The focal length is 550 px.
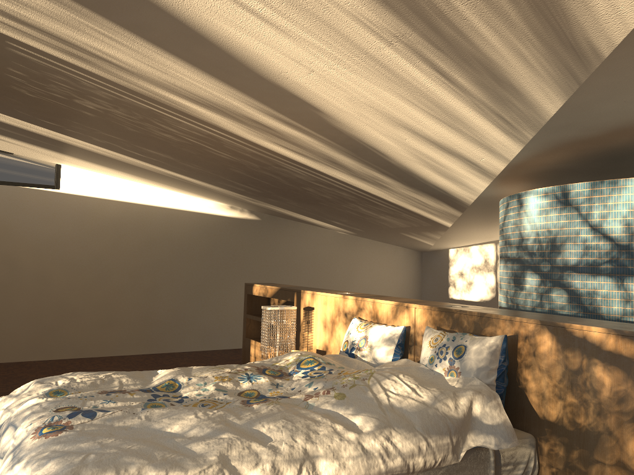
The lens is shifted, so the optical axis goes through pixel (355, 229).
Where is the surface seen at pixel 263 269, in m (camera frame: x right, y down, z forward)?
(-1.30, 0.57, 7.73)

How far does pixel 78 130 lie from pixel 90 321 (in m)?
2.79

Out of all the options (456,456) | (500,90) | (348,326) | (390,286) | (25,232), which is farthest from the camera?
(390,286)

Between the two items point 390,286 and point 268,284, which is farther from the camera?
point 390,286

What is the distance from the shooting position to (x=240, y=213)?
759 centimetres

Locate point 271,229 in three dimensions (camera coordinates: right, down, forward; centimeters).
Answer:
(-120, 0, 781)

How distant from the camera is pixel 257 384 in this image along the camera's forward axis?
8.88ft

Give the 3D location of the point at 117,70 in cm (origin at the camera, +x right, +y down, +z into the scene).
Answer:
(-138, -92, 319)

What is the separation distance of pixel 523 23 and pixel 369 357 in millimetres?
2043

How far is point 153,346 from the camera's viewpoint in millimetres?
6913

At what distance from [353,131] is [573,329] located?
1892 millimetres

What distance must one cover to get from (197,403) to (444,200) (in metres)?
3.30

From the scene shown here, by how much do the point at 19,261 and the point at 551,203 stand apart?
18.9 ft

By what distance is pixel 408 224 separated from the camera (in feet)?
22.3

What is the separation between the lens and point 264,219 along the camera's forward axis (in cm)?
776

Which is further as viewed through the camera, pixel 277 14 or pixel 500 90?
pixel 500 90

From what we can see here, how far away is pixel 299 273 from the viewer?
26.3 feet

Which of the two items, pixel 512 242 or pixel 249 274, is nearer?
pixel 512 242

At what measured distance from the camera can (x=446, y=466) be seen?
2160mm

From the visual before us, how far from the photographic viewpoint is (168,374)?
282 cm

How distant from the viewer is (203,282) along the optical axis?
728 centimetres

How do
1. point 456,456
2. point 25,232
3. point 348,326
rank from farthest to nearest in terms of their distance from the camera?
point 25,232
point 348,326
point 456,456

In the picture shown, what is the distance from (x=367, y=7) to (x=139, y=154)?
3851mm
